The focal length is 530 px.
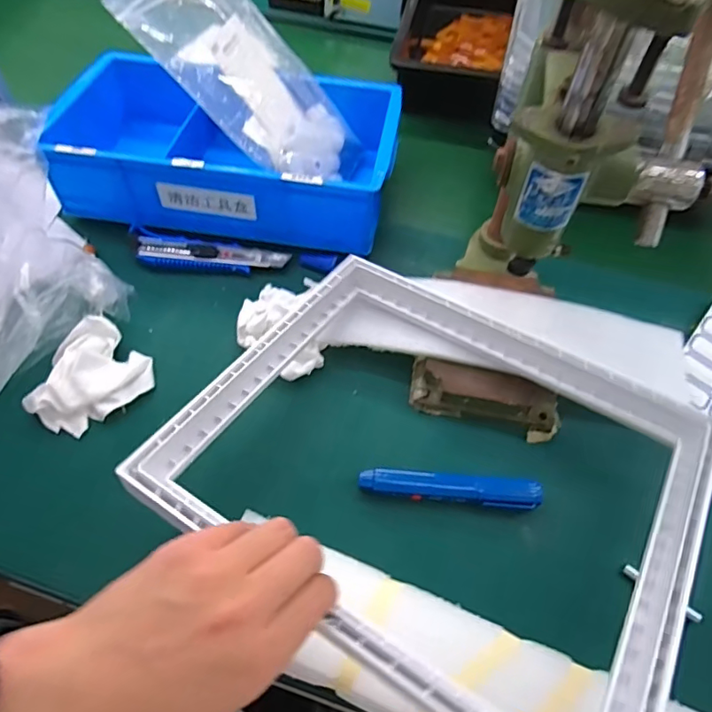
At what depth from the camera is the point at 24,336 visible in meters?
0.45

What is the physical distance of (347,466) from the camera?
0.45m

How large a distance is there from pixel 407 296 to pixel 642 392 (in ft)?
0.66

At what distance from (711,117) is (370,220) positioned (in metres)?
0.32

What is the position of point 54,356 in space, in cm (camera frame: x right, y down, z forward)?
(-27.2, 0.0, 48.0)

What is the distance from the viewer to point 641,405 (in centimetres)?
39.7

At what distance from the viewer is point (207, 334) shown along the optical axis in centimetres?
51.4

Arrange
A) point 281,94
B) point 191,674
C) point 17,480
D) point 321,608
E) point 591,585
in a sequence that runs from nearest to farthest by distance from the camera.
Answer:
point 191,674
point 321,608
point 591,585
point 17,480
point 281,94

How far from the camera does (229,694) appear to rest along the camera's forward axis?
0.753 ft

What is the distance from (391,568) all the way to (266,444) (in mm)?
143

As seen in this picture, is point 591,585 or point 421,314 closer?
point 591,585

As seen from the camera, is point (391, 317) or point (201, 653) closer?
point (201, 653)

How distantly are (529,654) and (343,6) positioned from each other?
2.709 ft

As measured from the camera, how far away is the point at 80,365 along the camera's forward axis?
0.47 metres

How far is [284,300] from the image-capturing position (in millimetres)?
508

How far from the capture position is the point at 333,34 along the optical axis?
81.1 cm

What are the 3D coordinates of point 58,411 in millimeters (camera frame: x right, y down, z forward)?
(-255, 47, 454)

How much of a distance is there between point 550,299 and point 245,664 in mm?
387

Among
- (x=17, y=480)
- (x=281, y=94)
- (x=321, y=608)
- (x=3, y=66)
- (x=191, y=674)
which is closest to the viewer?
(x=191, y=674)

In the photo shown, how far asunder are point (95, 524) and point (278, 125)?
421 mm

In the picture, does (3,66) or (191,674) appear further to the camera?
(3,66)

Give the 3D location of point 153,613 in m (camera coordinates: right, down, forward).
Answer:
(-0.087, 0.111, 0.230)

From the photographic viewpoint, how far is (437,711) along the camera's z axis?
26.2 cm
